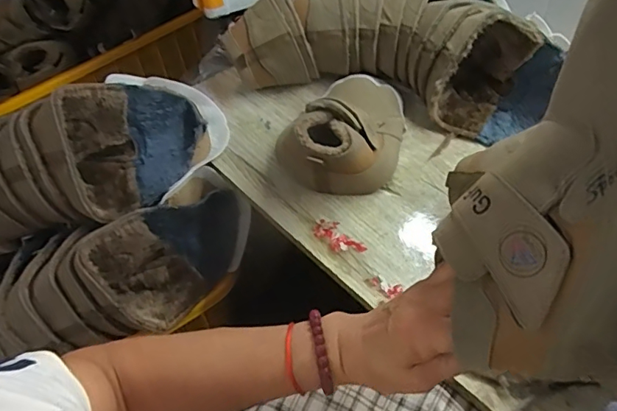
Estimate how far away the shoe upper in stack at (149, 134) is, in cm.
67.1
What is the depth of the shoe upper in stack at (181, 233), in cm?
67.5
